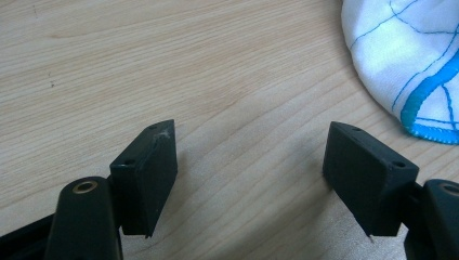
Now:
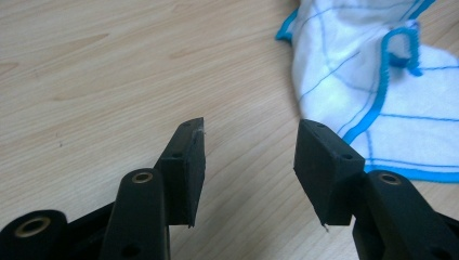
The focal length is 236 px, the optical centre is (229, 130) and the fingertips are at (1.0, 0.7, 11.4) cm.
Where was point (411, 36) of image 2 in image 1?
out of view
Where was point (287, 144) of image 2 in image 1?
[335, 98]
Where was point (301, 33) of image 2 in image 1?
out of view
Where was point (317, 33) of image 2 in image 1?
out of view
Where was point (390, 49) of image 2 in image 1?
out of view
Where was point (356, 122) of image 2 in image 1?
[434, 71]
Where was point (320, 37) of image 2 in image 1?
out of view
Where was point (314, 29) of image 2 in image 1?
out of view
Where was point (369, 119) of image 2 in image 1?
[454, 68]
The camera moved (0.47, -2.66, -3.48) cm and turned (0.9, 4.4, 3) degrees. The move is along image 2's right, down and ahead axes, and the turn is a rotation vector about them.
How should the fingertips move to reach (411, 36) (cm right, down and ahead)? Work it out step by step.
In image 1: out of view, so can't triangulate
Depth ≈ 16.0 cm
Right of the camera ≈ 12.5 cm
Down from the camera ≈ -6.5 cm
From the fingertips = (right, down, depth) − fingertips = (12.5, -6.5, 16.0) − (1.0, 0.7, 11.4) = (11.5, -7.2, 4.6) cm
Between the fingers? no
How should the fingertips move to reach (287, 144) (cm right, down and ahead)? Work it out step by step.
In image 1: (335, 98)
Lens distortion: small
Corrected for the turn = (335, 98) rotated by (-0.9, -4.4, -3) degrees = (312, 98)
Disparity in y = 98 − 144 = -46 px
Pixels from centre = 98 − 130 = -32 px
Depth = (focal length × move down − pixels from centre × move ahead) ÷ disparity = (236 × (-2.66) − (-32) × (-3.48)) ÷ (-46) = (-627.76 − 111.36) ÷ (-46) = -739.12 ÷ (-46) = 16.1 cm
Right of the camera = (x − centre x) × depth ÷ focal length = (287 − 229) × 16.1 ÷ 236 = 4.0 cm
Down from the camera = (y − centre y) × depth ÷ focal length = (144 − 130) × 16.1 ÷ 236 = 1.0 cm
From the fingertips = (right, down, depth) − fingertips = (4.0, 1.0, 16.1) − (1.0, 0.7, 11.4) = (3.0, 0.3, 4.7) cm
Between the fingers? no
